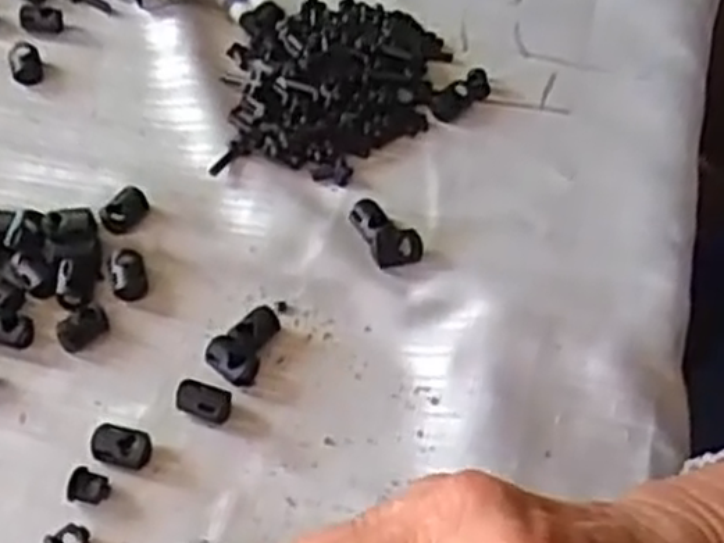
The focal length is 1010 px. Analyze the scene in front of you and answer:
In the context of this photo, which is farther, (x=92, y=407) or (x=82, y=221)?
(x=82, y=221)

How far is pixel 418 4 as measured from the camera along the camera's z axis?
0.50 metres

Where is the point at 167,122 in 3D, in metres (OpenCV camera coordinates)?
(-0.088, -0.066, 0.459)

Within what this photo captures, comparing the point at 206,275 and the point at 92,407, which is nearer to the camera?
the point at 92,407

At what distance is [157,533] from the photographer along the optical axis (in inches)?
13.38

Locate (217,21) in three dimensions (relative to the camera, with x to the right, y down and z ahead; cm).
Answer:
(-7.0, -12.0, 49.6)

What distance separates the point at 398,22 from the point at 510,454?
0.23m

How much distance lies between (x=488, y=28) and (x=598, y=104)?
0.07 metres

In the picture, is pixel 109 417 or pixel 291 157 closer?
pixel 109 417

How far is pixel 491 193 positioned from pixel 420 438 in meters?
0.12

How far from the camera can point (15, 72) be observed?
0.47 metres

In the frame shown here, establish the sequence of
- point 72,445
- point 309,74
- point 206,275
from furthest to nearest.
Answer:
point 309,74, point 206,275, point 72,445

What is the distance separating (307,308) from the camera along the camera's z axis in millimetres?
402

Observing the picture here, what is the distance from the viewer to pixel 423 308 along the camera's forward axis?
1.289 feet

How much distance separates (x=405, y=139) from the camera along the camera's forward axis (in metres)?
0.45

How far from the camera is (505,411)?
1.196 feet

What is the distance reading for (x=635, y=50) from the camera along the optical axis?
47.2 cm

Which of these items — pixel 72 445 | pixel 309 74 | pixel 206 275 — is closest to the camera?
pixel 72 445

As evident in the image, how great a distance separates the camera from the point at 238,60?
1.584 feet

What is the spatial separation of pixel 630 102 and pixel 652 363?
0.449 feet

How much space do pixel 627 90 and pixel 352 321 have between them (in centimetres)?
17.0

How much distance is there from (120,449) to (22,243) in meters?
0.11

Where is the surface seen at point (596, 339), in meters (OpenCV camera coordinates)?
(0.088, 0.026, 0.378)
